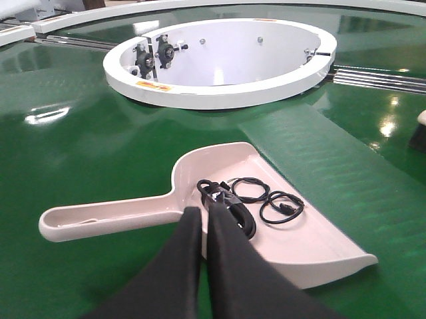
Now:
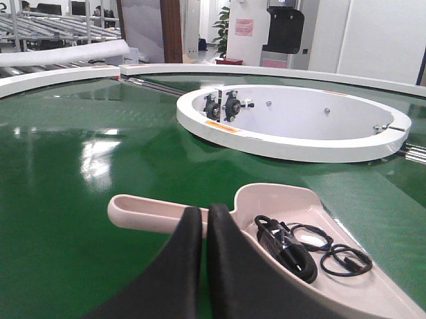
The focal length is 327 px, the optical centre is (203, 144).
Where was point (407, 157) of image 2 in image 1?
[334, 80]
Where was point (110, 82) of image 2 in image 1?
[26, 46]
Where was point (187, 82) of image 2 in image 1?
[114, 29]
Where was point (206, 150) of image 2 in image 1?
[144, 112]
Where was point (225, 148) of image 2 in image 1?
[162, 107]
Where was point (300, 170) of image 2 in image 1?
[237, 117]
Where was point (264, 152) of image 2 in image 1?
[201, 105]
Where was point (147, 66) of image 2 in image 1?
[64, 19]
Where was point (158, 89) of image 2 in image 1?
[81, 45]
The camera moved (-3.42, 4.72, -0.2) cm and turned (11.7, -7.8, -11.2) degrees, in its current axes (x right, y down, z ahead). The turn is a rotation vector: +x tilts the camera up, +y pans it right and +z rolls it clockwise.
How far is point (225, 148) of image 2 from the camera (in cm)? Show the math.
Same point in image 1: (162, 107)
Lens distortion: small
With the camera's turn undone = (162, 107) rotated by (-11.7, 7.8, 11.2) degrees = (208, 171)
Shift in y = 171 - 148 = 23 px
Pixels from centre = 171 - 144 = 27 px
Depth = (focal length * move down - pixels from centre * move ahead) / shift = (327 * 4.72 - 27 * (-0.2)) / 23 = (1543.44 - (-5.4)) / 23 = 1548.84 / 23 = 67.3 cm
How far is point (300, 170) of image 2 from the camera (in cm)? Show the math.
Same point in image 1: (237, 117)
Lens distortion: small
With the camera's turn undone = (237, 117) rotated by (-11.7, 7.8, 11.2) degrees = (281, 196)
Shift in y = 196 - 170 = 26 px
Pixels from centre = 196 - 144 = 52 px
Depth = (focal length * move down - pixels from centre * move ahead) / shift = (327 * 4.72 - 52 * (-0.2)) / 26 = (1543.44 - (-10.4)) / 26 = 1553.84 / 26 = 59.8 cm
